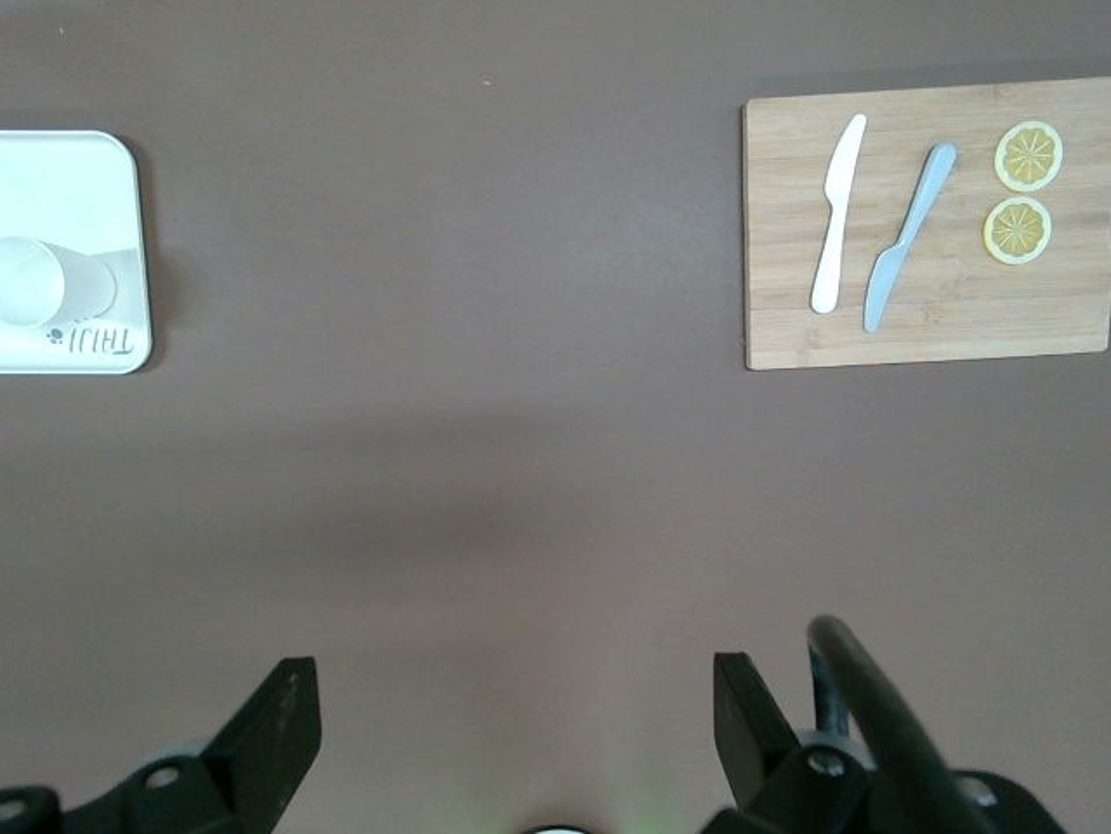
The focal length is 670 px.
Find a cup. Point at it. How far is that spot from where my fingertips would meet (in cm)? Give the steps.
Where the fingertips would meet: at (515, 664), depth: about 16.4 cm
Cup: at (52, 285), depth: about 59.0 cm
Forward = object depth - fingertip depth = 59.0 - 16.4 = 42.6 cm
Right of the fingertips: about -43.9 cm
Down from the fingertips: about -17.9 cm
Distance = sqrt(forward^2 + right^2 + down^2) = sqrt(42.6^2 + (-43.9)^2 + (-17.9)^2) = 63.7 cm
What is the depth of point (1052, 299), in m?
0.62
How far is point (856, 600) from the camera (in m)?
0.67
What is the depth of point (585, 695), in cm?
68.9
